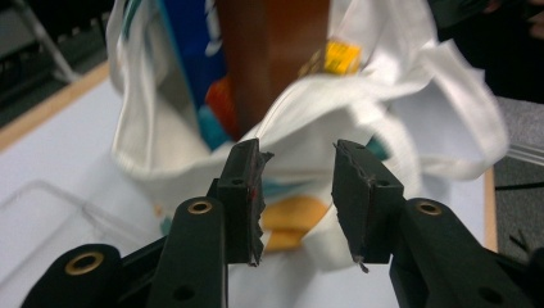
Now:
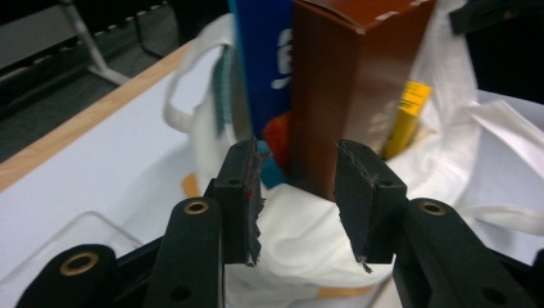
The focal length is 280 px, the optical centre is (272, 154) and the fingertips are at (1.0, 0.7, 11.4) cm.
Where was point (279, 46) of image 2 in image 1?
[207, 12]
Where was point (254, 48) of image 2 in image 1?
[181, 13]
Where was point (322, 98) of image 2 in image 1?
[255, 63]
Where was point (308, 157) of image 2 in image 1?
[250, 119]
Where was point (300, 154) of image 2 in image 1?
[244, 118]
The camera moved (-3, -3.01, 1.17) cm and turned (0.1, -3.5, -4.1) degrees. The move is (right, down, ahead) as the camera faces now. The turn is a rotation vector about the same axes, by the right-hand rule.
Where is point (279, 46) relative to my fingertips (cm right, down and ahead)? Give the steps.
In image 1: (207, 12)
Lens distortion: small
Corrected for the turn = (207, 12) rotated by (-0.1, 3.5, 4.1) degrees = (235, 11)
Disparity in x = 235 − 279 = -44 px
Pixels from centre = 235 − 272 = -37 px
Depth = (focal length × move right − pixels from centre × move ahead) / disparity = (280 × (-3) − (-37) × 1.17) / (-44) = (-840 − (-43.29)) / (-44) = -796.71 / (-44) = 18.1 cm
Right of the camera = (x − centre x) × depth / focal length = (279 − 272) × 18.1 / 280 = 0.5 cm
Down from the camera = (y − centre y) × depth / focal length = (46 − 154) × 18.1 / 280 = -7.0 cm
Offset = (right, down, depth) − fingertips = (0.5, -7.0, 18.1) − (1.0, 0.7, 11.4) = (-0.5, -7.7, 6.7) cm
Would the fingertips close on that exact spot? no
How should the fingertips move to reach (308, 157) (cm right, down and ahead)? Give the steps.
In image 1: (250, 119)
Lens distortion: small
Corrected for the turn = (250, 119) rotated by (-0.1, 3.5, 4.1) degrees = (270, 119)
Disparity in x = 270 − 308 = -38 px
Pixels from centre = 270 − 272 = -2 px
Depth = (focal length × move right − pixels from centre × move ahead) / disparity = (280 × (-3) − (-2) × 1.17) / (-38) = (-840 − (-2.34)) / (-38) = -837.66 / (-38) = 22.0 cm
Right of the camera = (x − centre x) × depth / focal length = (308 − 272) × 22.0 / 280 = 2.8 cm
Down from the camera = (y − centre y) × depth / focal length = (157 − 154) × 22.0 / 280 = 0.2 cm
Offset = (right, down, depth) − fingertips = (2.8, 0.2, 22.0) − (1.0, 0.7, 11.4) = (1.8, -0.5, 10.6) cm
Would the fingertips close on that exact spot? no
